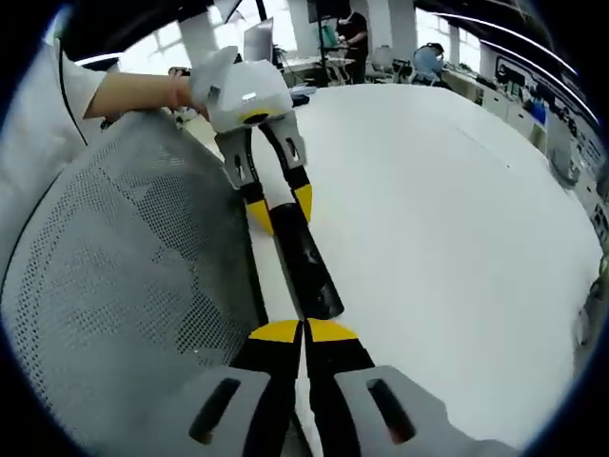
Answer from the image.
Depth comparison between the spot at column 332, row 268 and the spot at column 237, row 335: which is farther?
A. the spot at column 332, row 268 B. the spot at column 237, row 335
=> A
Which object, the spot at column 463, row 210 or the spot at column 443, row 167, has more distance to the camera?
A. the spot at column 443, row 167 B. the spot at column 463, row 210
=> A
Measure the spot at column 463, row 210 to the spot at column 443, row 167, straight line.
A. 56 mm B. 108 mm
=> B
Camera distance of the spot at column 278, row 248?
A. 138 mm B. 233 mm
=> B
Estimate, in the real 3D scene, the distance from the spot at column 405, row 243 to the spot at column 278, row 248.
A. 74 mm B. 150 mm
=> B
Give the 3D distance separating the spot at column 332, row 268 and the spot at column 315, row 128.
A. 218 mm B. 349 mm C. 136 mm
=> B
